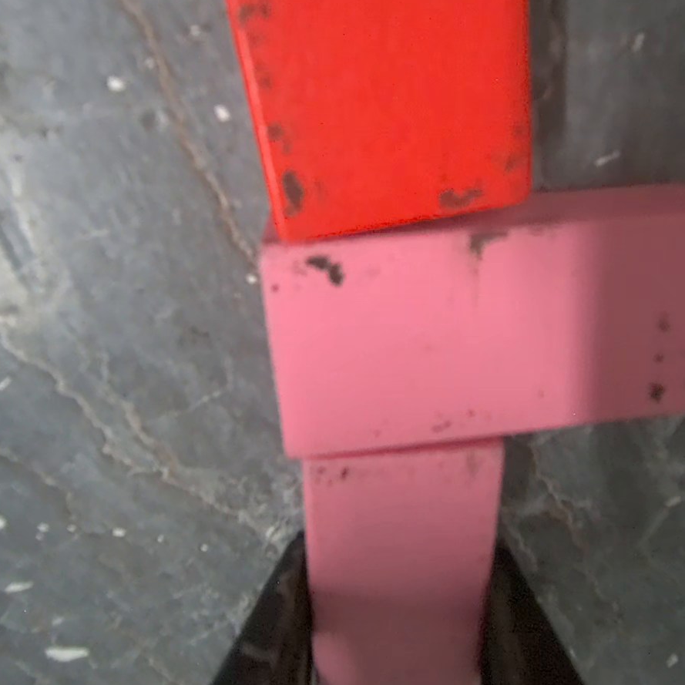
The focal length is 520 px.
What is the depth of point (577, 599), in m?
0.11
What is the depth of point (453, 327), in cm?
6.0
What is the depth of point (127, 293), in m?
0.07
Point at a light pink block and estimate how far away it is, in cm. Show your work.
Pixel: (402, 511)
Edges: (311, 594), (486, 584)
Span in the image = sqrt((486 - 311)^2 + (594 - 584)^2) = 175 px
Physical span: about 2.6 cm
Depth = focal length * physical span / span in the image = 520 * 2.6 / 175 = 7.7 cm
